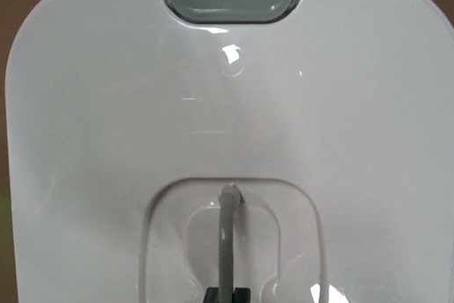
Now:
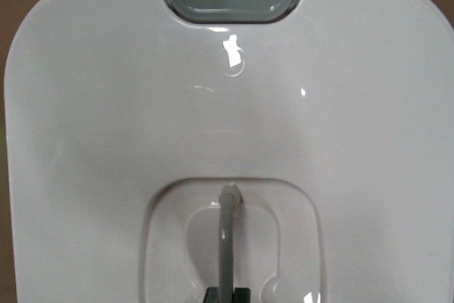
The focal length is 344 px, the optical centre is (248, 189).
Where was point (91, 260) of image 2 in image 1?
out of view
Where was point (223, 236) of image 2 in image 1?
moved
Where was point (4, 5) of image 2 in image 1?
hidden
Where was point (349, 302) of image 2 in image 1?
out of view
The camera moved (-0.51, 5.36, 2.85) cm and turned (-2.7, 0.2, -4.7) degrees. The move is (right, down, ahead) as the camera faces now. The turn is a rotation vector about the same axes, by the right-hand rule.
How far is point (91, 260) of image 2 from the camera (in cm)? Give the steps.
Match in image 1: out of view, so can't triangulate
Depth by eye ≈ 21.0 cm
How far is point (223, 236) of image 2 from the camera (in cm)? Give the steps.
Match in image 1: it moved, so can't triangulate
Depth by eye ≈ 18.4 cm
